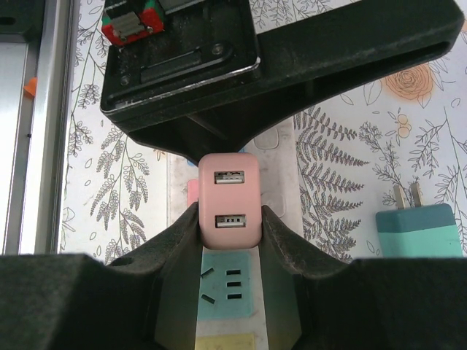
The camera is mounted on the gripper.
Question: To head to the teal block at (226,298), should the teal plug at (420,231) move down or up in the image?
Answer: down

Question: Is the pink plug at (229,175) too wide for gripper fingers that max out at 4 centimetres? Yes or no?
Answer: no

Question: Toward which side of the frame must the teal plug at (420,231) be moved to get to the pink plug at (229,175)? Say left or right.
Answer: left

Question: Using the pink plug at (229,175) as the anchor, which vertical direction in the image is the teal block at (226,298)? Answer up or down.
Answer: down

